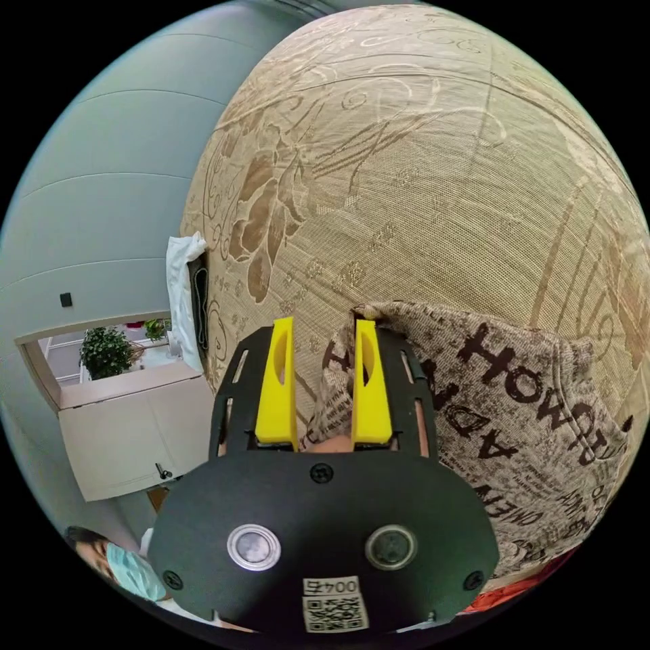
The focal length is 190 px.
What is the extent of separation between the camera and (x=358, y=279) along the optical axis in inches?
4.26

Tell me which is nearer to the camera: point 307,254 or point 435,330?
point 435,330

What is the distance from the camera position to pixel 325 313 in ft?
0.41

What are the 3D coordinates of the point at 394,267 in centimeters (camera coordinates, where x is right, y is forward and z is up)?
(3.7, 9.3, 3.4)

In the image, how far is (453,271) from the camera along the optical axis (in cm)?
7.4

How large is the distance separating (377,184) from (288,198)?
0.269 ft

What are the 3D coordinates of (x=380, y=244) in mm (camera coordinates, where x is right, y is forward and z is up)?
(31, 96, 48)

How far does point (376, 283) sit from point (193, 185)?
1.756 feet

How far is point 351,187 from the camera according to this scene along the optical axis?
0.10 m

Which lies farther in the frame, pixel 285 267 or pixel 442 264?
pixel 285 267

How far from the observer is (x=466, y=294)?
2.82 inches

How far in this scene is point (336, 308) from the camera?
0.12m

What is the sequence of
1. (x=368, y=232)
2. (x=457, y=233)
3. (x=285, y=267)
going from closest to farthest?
(x=457, y=233) < (x=368, y=232) < (x=285, y=267)

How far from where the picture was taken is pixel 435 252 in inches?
3.07

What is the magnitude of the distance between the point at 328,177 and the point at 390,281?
90 millimetres

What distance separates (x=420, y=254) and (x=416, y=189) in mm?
37

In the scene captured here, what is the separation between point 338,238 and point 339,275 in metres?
0.02

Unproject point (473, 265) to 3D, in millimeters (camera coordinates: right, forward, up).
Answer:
(68, 67, 30)

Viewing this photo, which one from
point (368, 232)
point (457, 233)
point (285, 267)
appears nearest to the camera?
point (457, 233)

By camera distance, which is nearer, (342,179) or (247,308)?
(342,179)

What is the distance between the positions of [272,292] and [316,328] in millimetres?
58

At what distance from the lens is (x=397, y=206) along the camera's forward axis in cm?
8.5

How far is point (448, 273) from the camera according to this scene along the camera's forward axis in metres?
0.08
